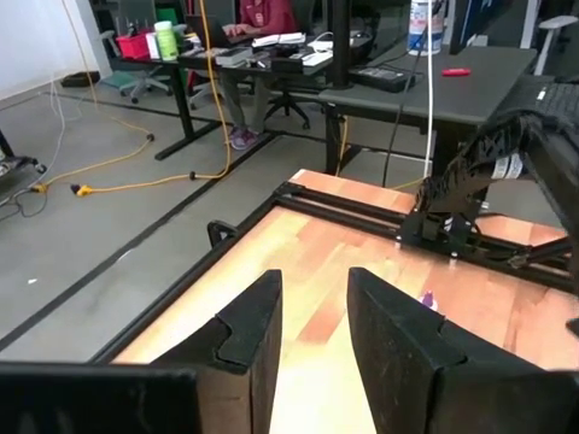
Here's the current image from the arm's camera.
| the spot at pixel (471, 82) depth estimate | 1.1 metres |
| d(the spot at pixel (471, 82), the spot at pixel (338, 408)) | 1.0 metres |
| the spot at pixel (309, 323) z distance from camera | 0.7 metres |
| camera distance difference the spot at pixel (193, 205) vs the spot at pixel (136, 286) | 0.6 metres |
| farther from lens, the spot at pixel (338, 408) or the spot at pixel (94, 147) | the spot at pixel (94, 147) |
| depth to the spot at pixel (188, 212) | 2.5 metres |
